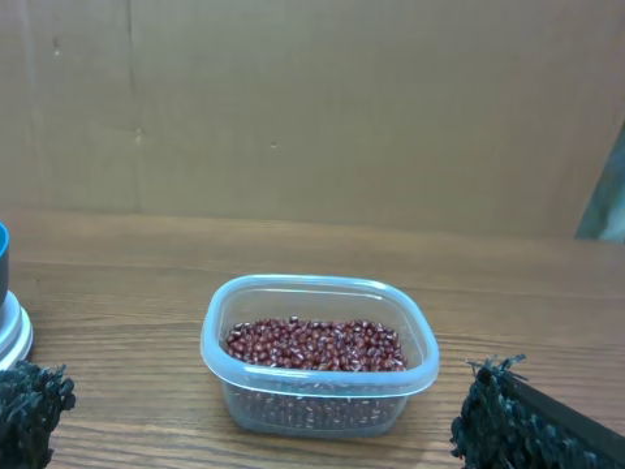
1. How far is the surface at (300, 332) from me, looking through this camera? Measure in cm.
Around 33.0 centimetres.
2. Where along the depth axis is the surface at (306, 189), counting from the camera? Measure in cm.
Around 61.4 centimetres.
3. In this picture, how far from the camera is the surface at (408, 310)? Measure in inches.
Around 12.8 inches.
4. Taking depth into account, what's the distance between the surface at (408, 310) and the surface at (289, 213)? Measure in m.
Around 0.331 metres.
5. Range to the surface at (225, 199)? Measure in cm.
Around 61.2 centimetres.
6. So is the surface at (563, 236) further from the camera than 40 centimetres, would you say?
Yes.
